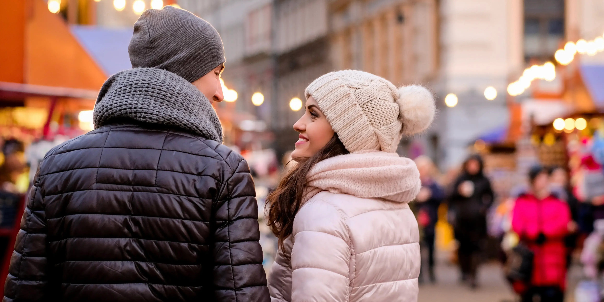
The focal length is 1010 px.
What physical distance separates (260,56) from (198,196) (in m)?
60.5

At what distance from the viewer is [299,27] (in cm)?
5437

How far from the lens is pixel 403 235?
3.30 meters

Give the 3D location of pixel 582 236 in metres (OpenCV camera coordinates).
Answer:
(4.63, 1.41, 16.60)

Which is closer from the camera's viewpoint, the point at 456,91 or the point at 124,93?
the point at 124,93

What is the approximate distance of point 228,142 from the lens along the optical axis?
91.4 ft

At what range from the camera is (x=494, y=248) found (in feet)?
72.5

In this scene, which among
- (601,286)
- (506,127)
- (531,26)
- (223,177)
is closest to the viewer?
(223,177)

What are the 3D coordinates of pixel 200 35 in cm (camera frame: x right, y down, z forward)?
(-31, -35, 307)

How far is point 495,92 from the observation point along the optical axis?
2190 cm

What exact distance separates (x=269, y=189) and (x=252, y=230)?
831 cm

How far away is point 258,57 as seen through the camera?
63.6 m

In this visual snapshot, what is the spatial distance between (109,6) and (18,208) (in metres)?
10.1

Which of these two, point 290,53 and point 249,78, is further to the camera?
point 249,78

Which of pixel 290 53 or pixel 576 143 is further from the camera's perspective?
pixel 290 53

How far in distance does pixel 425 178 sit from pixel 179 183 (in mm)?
15421

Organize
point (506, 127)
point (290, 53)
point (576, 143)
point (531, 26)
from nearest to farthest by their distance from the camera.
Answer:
point (576, 143), point (506, 127), point (531, 26), point (290, 53)

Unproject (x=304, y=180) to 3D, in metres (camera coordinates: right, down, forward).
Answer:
(0.01, 0.09, 3.27)

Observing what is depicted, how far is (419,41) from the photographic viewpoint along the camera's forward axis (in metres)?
33.6

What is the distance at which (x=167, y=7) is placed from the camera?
311 cm

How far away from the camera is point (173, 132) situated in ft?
9.55

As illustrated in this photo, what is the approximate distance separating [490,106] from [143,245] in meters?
28.1

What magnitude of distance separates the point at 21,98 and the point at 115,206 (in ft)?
32.2
